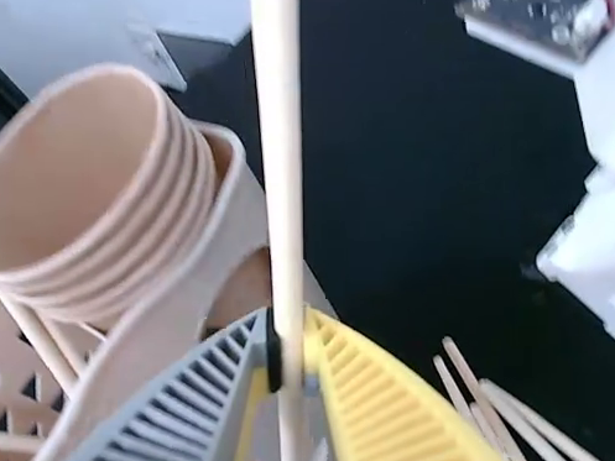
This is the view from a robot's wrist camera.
Prompt: What depth would a depth sensor at the camera report for the cups seen at (x=72, y=197)?
Response: 8.2 in

Prompt: Say the depth of the surface at (x=386, y=404).
Response: 3.7 in

Prompt: please estimate depth for the surface at (x=350, y=15)
Response: 20.8 in

Prompt: distance from camera to the surface at (x=201, y=173)?
Response: 6.7 in

